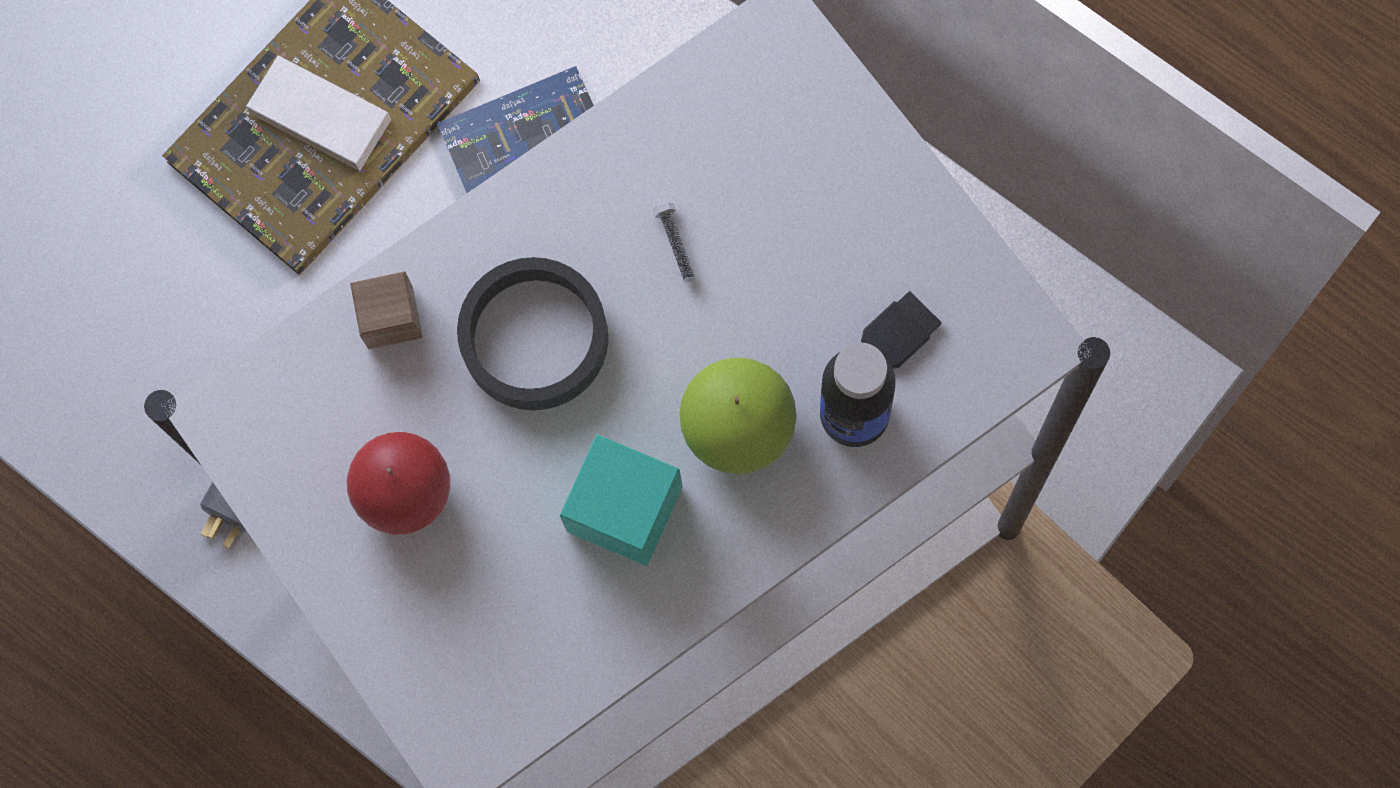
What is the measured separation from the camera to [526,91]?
216.0 cm

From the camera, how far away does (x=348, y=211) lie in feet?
6.99

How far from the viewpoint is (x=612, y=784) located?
200.7 centimetres

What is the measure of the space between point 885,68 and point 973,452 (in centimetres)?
60.8

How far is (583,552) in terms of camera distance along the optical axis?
58.25 inches

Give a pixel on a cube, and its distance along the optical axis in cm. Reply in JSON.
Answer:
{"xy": [386, 310], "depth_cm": 148.4}

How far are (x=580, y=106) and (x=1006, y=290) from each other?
2.410 ft

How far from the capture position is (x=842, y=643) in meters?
2.03

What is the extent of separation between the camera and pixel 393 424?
1.50 metres

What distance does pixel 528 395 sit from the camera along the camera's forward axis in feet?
4.85

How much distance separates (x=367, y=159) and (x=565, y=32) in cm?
21.4

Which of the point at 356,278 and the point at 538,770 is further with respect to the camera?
the point at 538,770

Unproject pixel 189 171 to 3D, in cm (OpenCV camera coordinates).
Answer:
(-45.1, -19.7, 214.3)

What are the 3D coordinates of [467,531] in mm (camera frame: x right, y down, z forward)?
(-142, 84, 1485)

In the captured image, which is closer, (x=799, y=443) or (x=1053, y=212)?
(x=799, y=443)

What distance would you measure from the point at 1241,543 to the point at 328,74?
123.7cm

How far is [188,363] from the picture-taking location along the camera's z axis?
6.952 ft

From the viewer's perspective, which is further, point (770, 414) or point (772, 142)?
point (772, 142)
